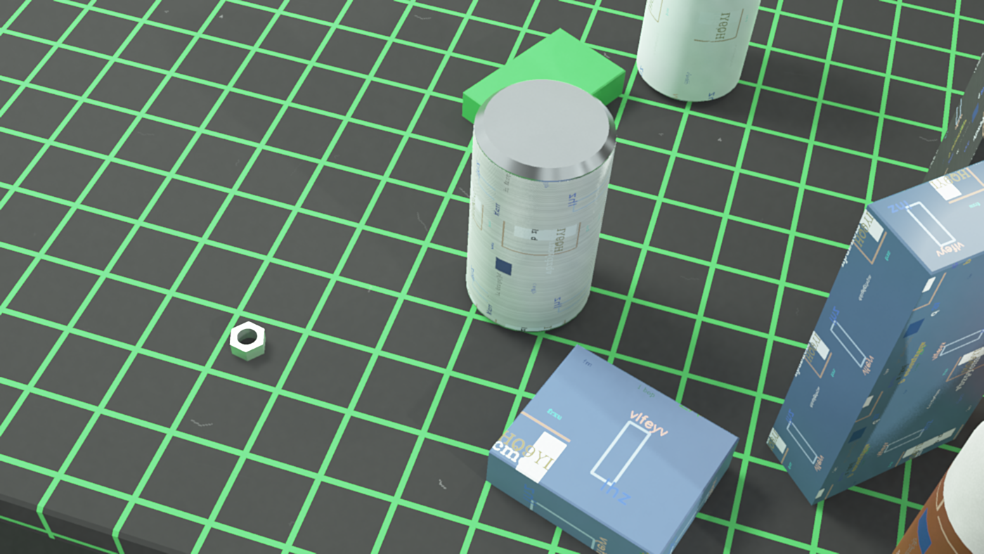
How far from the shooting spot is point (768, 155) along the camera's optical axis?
730 millimetres

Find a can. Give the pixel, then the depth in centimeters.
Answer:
(537, 202), 55.8 centimeters

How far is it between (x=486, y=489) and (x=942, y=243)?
9.42 inches

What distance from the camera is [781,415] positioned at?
58.1cm

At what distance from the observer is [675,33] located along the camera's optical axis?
2.342ft

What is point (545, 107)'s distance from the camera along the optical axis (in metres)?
0.570

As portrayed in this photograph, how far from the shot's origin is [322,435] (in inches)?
23.44

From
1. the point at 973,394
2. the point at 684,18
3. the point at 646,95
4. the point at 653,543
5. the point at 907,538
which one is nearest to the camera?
the point at 907,538

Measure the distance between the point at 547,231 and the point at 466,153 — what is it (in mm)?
160

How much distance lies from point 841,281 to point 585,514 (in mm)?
152

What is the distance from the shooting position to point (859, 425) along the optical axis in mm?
531

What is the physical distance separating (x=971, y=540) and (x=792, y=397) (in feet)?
0.442

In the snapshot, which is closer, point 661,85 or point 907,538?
point 907,538

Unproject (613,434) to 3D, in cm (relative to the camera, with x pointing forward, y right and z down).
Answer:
(57.1, 5.6, 7.3)

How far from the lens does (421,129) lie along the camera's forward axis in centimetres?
73.0

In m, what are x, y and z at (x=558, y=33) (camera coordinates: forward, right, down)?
(0.760, 0.041, -0.151)

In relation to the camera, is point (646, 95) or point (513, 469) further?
point (646, 95)

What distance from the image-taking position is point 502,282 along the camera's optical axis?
2.000 feet
